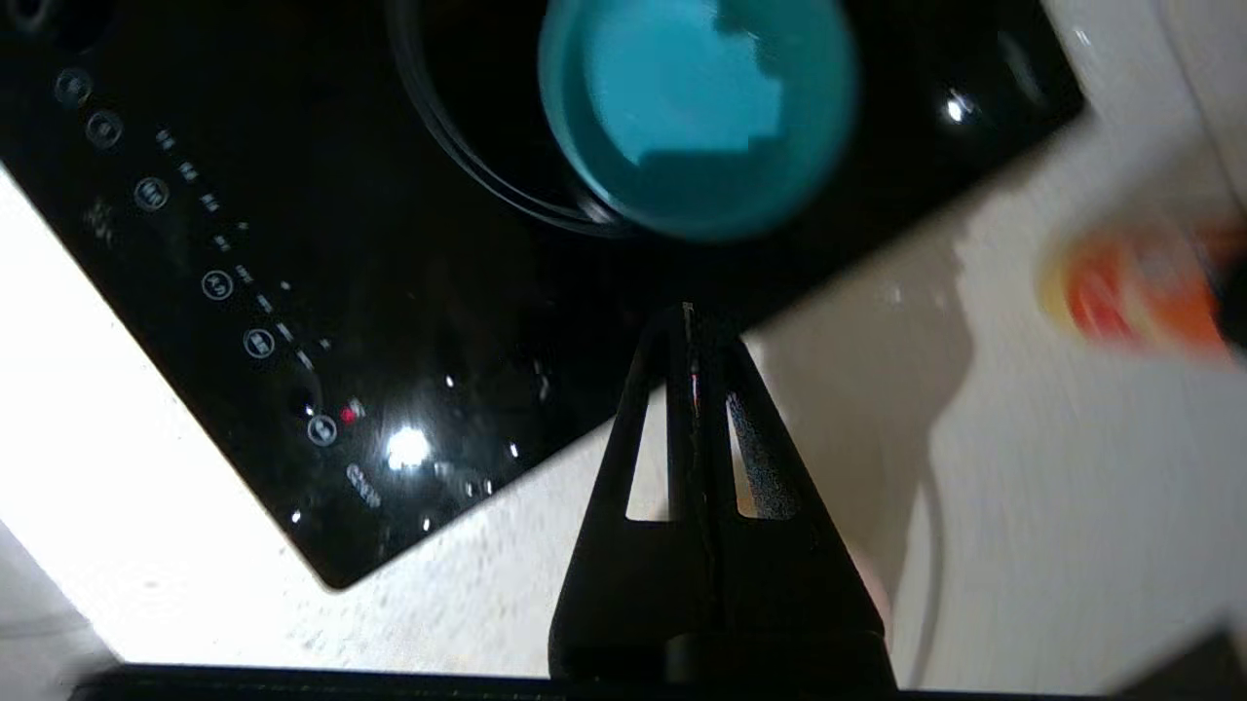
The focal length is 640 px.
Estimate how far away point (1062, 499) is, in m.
0.329
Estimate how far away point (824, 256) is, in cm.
30.1
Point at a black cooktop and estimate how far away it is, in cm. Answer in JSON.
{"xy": [292, 243], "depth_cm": 27.4}
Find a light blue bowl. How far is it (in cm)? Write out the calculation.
Location: (698, 108)
Edges: (547, 121), (854, 121)
Apparent size = 854 - 547 = 307 px
Physical size ~ 12.4 cm
Depth = focal length * physical size / apparent size = 640 * 12.4 / 307 = 25.9 cm
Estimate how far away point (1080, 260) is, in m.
0.308
